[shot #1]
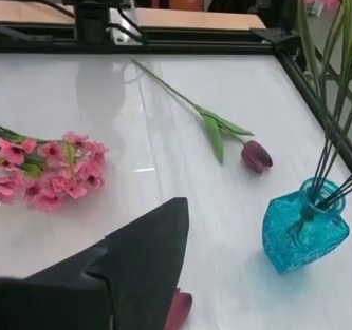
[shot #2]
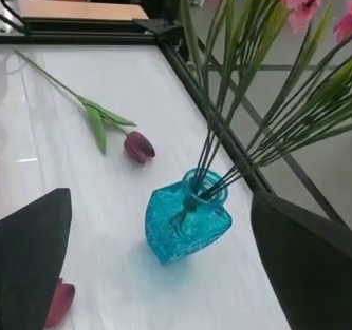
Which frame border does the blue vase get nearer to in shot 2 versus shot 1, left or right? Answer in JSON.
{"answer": "left"}

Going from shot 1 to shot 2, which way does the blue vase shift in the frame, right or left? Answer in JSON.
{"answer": "left"}

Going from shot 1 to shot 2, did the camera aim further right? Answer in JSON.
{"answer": "yes"}

